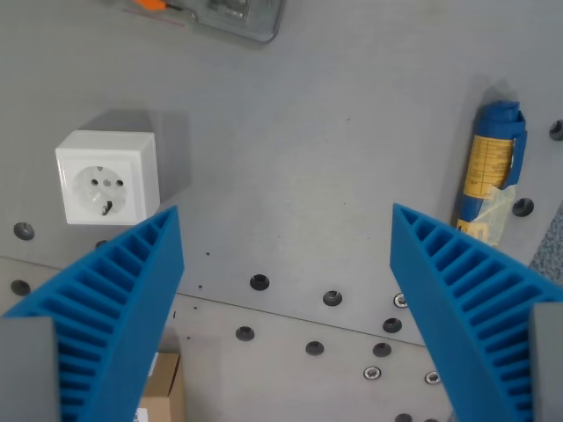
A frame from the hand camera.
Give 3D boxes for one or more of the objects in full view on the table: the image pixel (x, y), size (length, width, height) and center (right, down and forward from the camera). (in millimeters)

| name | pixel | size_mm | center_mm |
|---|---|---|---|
| white power socket | [107, 178] | [64, 61, 50] | [-132, -28, 419] |
| blue yellow cylindrical tube | [495, 163] | [109, 37, 28] | [167, -32, 427] |

